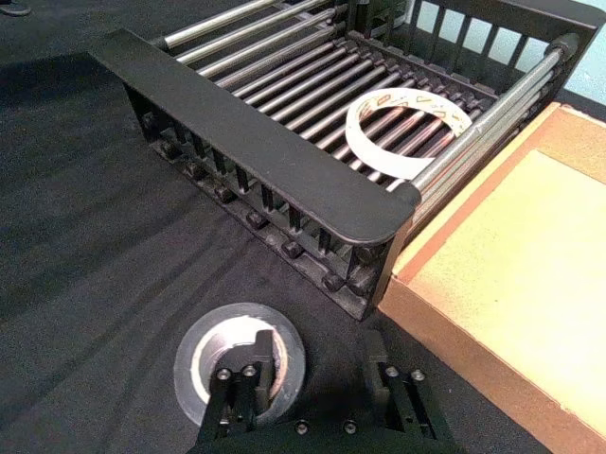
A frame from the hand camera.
Question: Camera-wise, the brown box seen at (512, 256) or the silver tape seen at (192, 377), which is closer? Answer in JSON.
Answer: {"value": "silver tape"}

Question: Which sits in front relative to the camera, the surface at (489, 306) or the surface at (368, 33)? Answer in JSON.
Answer: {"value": "surface at (489, 306)"}

Question: The surface at (262, 270) further away than the surface at (393, 102)? Answer in JSON.
Answer: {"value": false}

Question: Report the depth value at the surface at (93, 173). Use inches. Round it. Answer in JSON.
Answer: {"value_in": 11}

Question: I want to know how far the brown box seen at (512, 256) is from the silver tape seen at (192, 377). Use inches. Round it. Answer in JSON.
Answer: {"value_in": 8}

